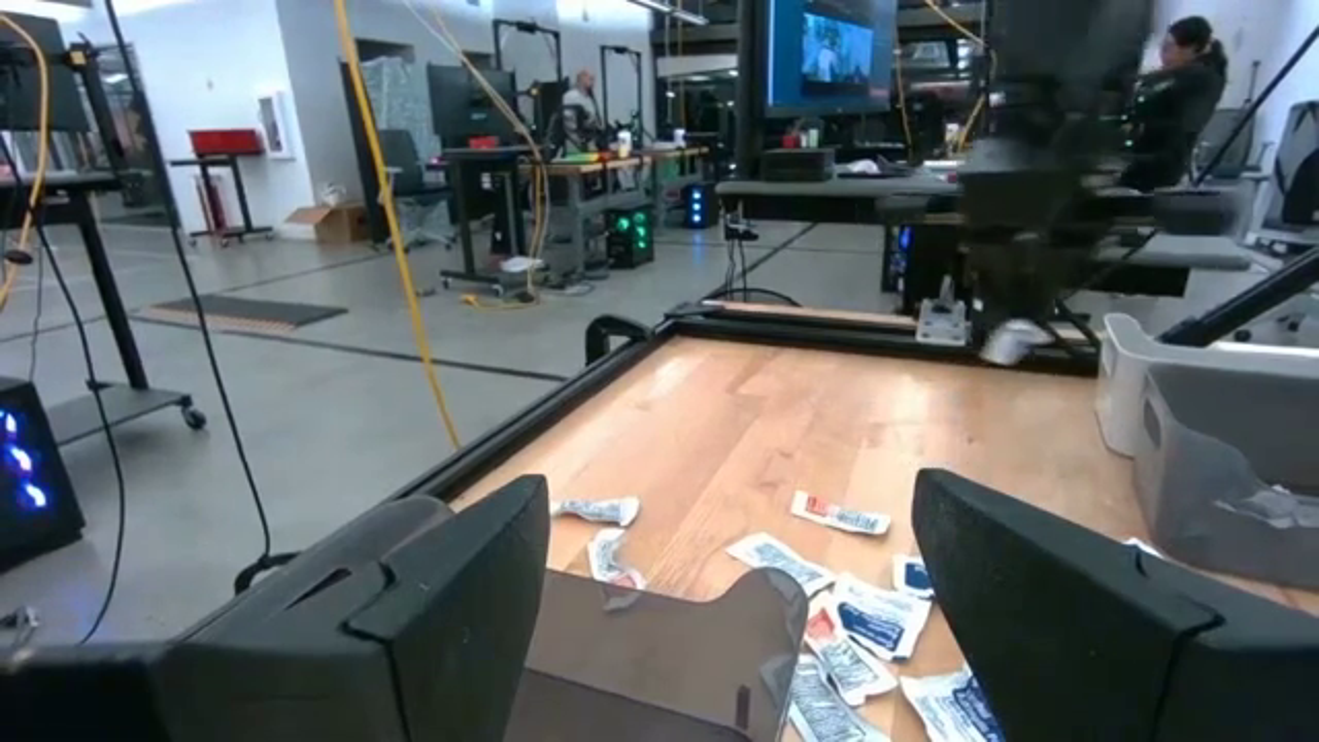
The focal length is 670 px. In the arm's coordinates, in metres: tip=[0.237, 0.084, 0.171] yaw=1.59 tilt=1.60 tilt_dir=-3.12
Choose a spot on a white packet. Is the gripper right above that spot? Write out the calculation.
White packet: pixel (763, 553)
Where the gripper would land: below the image
Error right in the image: about 0.043 m
Error up in the image: about 0.246 m
Image right, in the arm's axes = (cos(yaw), sin(yaw)) = (cos(1.59), sin(1.59)) = (-0.019, 1.000)
Image up, in the arm's axes = (-sin(yaw), cos(yaw)) = (-1.000, -0.019)
Move = error right * image right + error up * image up = 0.043 * (-0.019, 1.000) + 0.246 * (-1.000, -0.019) = (-0.247, 0.038) m
Goal = tip + move = (0.237, 0.084) + (-0.247, 0.038) = (-0.010, 0.122) m
Length of the move = sqrt((-0.247)^2 + 0.038^2) = 0.250 m
Lined up (within 0.02 m)? 0.250 >= 0.02, so no
